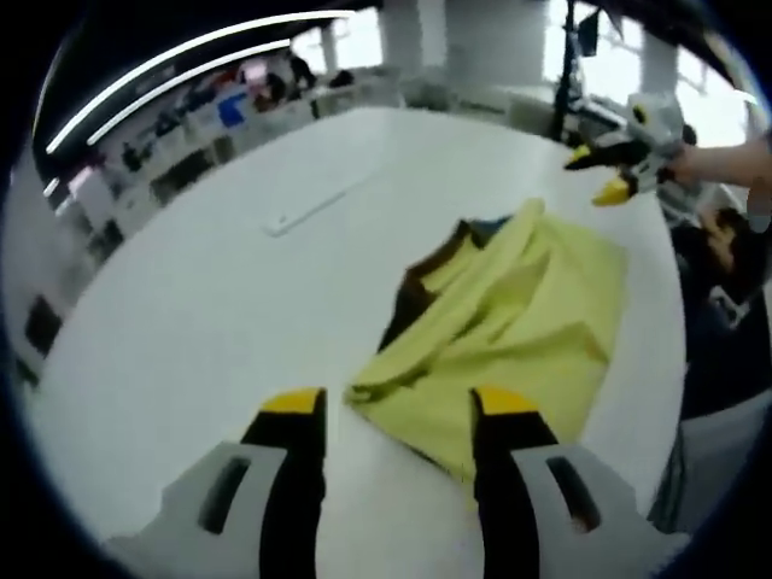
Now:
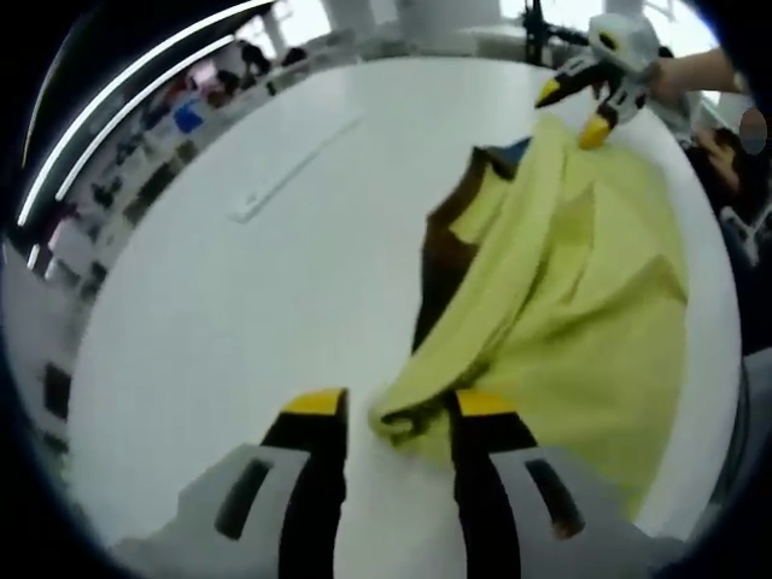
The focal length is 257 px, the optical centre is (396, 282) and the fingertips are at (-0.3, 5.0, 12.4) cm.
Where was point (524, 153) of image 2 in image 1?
[499, 229]
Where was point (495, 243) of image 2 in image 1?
[451, 294]
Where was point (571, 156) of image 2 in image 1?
[539, 235]
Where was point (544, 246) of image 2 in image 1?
[483, 300]
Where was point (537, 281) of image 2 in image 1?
[471, 325]
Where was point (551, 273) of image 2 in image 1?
[485, 321]
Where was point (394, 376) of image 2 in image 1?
[364, 364]
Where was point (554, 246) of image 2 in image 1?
[494, 302]
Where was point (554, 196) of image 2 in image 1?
[508, 266]
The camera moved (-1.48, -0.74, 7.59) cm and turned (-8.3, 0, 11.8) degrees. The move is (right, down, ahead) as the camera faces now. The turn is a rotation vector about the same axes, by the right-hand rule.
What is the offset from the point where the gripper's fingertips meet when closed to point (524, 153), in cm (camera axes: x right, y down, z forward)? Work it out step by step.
Match in image 1: (499, 229)
Lens distortion: too large to triangulate
Depth by eye ≈ 20.7 cm
Right of the camera ≈ 12.6 cm
Down from the camera ≈ -12.7 cm
Offset = (right, down, depth) - fingertips = (12.6, -12.7, 20.7) - (-0.3, 5.0, 12.4) = (12.9, -17.7, 8.3) cm
Would closing now pinch that exact spot? no
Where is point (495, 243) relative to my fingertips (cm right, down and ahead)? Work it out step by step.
Match in image 1: (451, 294)
Lens distortion: too large to triangulate
Depth by eye ≈ 15.2 cm
Right of the camera ≈ 6.2 cm
Down from the camera ≈ -2.5 cm
Offset = (right, down, depth) - fingertips = (6.2, -2.5, 15.2) - (-0.3, 5.0, 12.4) = (6.5, -7.5, 2.8) cm
Would closing now pinch that exact spot? no
